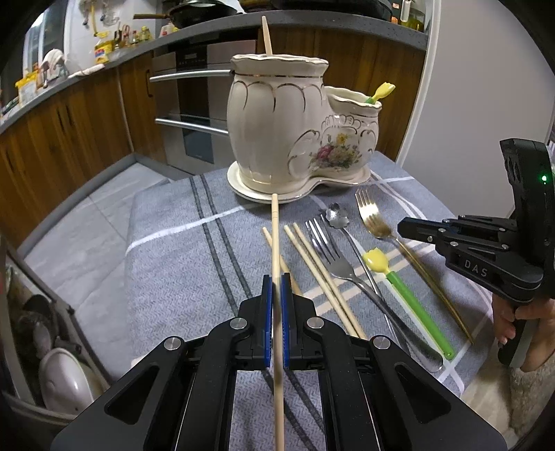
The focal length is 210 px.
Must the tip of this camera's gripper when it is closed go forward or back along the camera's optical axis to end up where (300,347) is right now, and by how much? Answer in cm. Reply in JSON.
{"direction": "back", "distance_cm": 6.3}

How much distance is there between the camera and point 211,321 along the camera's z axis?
142mm

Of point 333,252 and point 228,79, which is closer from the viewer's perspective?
point 333,252

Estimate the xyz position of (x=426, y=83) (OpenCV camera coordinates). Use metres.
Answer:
(0.259, -0.254, 0.237)

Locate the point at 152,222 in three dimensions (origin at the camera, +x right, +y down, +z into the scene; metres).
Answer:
(-0.136, -0.008, 0.203)

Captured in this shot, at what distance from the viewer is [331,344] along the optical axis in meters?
0.066

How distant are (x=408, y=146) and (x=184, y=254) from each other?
1.356 ft

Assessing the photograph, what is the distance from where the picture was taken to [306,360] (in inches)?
2.50

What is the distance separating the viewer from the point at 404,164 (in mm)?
358

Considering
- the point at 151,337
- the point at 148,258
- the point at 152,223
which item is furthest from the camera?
the point at 152,223

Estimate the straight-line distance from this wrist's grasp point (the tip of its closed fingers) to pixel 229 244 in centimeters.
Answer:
7.9

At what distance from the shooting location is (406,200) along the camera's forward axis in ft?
0.869

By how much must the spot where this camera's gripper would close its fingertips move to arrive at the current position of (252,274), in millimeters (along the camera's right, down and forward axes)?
(-21, 3, 43)

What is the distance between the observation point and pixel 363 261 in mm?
189

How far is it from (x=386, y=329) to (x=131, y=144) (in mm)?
1616

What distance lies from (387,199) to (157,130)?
1104 mm

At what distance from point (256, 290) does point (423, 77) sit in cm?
42.2

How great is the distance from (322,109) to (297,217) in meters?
0.113

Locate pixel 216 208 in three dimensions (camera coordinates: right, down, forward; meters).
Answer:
(-0.066, -0.023, 0.225)

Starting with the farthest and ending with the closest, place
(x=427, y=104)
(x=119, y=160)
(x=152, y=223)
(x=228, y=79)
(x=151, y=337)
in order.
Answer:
(x=119, y=160) > (x=228, y=79) > (x=427, y=104) > (x=152, y=223) > (x=151, y=337)

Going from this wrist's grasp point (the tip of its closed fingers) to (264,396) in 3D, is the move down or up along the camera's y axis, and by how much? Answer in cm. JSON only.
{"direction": "down", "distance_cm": 7.4}

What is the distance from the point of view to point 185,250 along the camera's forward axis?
0.600 ft

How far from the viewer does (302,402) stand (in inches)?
4.16

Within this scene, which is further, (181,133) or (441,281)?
(181,133)

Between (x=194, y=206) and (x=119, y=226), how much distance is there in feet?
3.065

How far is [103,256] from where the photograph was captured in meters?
0.725

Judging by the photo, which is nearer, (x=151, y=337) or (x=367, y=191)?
(x=151, y=337)
